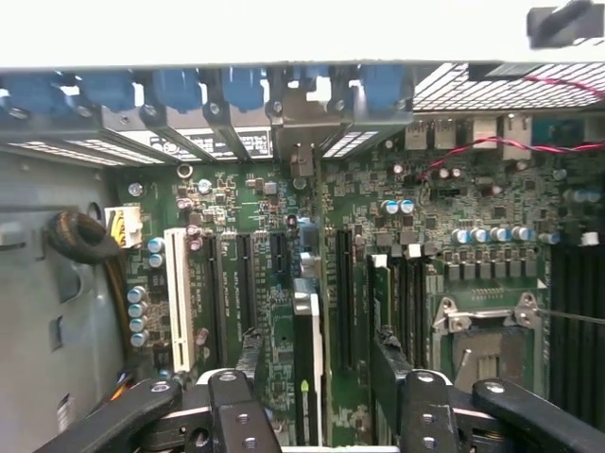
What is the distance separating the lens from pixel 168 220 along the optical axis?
228 millimetres

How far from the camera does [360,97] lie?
122mm

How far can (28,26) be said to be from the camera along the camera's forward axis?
78 millimetres

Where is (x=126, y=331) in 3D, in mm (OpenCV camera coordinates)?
(-108, 62, 228)

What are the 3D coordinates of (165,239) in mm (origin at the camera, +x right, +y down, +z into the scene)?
(-79, 5, 216)

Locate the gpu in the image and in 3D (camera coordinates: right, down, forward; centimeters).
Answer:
(306,363), at (0.2, 6.0, 16.7)

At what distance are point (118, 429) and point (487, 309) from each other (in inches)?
9.16

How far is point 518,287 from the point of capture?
0.245 metres

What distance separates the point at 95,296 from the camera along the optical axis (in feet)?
0.682

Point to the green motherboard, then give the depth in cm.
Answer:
[474, 203], 23.9 cm

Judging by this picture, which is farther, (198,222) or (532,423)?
(198,222)

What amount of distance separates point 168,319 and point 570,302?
0.866 ft

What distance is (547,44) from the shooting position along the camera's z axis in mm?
85

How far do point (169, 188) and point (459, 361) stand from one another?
0.715 ft

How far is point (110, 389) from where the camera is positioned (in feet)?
0.698

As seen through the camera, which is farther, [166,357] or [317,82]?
[166,357]

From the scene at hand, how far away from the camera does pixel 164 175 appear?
0.226 m

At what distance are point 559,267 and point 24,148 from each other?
30.1 cm

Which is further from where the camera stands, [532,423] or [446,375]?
[446,375]
